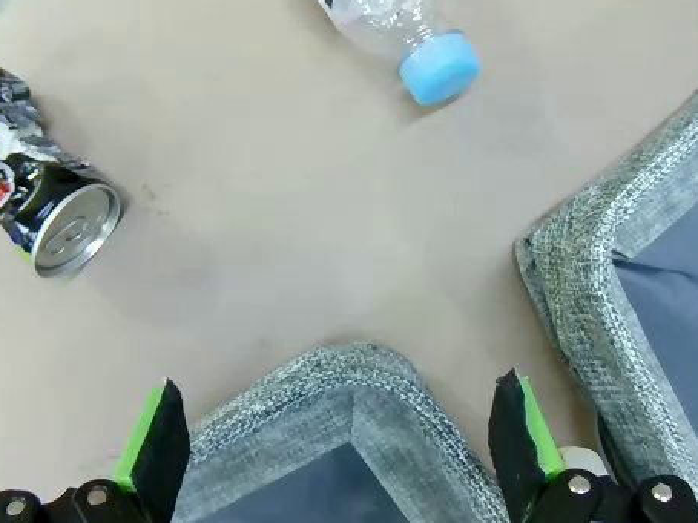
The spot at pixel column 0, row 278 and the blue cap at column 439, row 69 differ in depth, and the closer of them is the blue cap at column 439, row 69.
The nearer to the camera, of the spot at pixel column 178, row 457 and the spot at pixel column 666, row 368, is the spot at pixel column 178, row 457.
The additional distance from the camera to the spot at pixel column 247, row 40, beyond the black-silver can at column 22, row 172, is 44mm.
